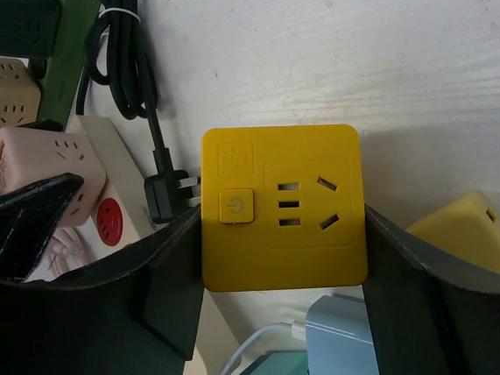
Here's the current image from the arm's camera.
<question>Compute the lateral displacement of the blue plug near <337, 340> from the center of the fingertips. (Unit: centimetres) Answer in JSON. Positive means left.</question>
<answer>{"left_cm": -2.6}</answer>
